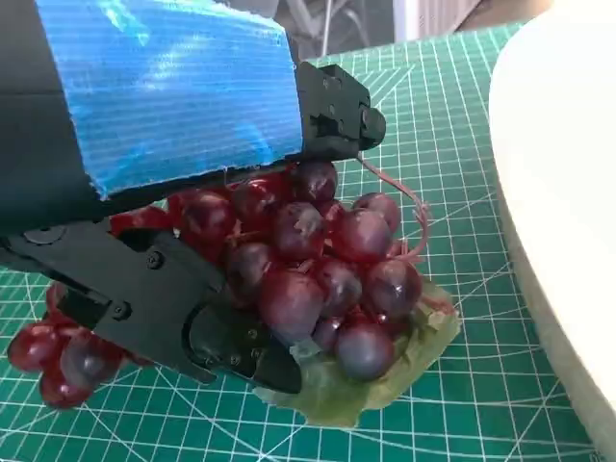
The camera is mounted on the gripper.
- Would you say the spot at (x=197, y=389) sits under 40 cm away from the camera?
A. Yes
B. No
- A. Yes
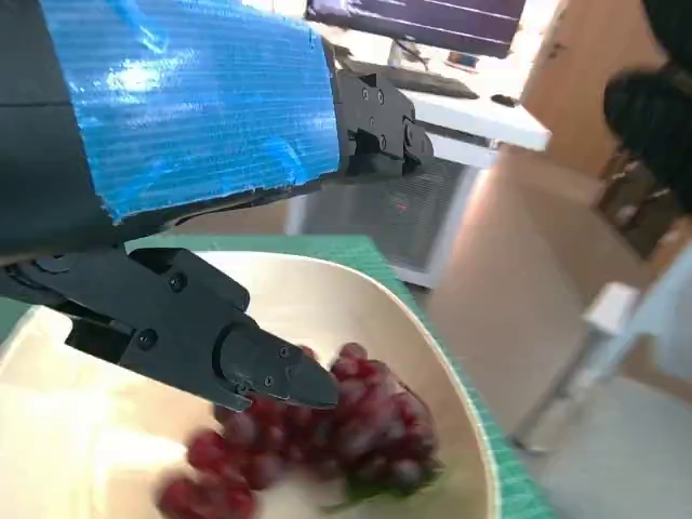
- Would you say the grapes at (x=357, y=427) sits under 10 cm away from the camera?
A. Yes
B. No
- B. No
